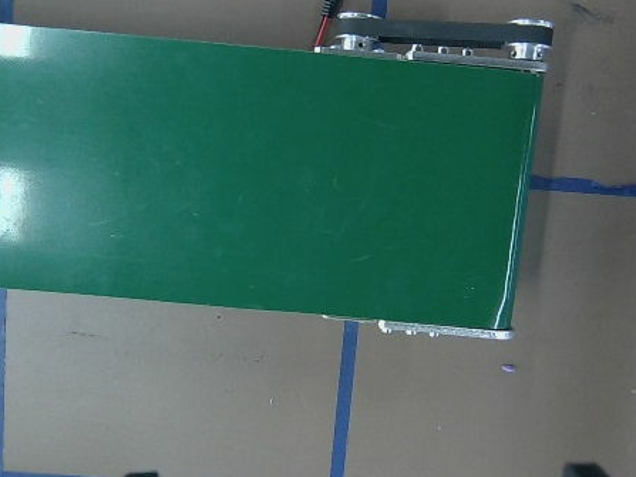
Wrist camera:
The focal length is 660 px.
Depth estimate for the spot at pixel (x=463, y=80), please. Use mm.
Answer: 369 millimeters.
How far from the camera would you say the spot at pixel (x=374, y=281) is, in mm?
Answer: 387 millimeters.
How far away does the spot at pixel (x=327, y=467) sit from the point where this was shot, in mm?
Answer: 475 millimeters.
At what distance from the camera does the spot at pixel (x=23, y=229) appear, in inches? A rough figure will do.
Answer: 15 inches.
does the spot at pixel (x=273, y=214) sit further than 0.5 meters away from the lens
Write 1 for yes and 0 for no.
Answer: 0
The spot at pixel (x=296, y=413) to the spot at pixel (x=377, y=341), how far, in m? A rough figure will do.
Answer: 0.08 meters.
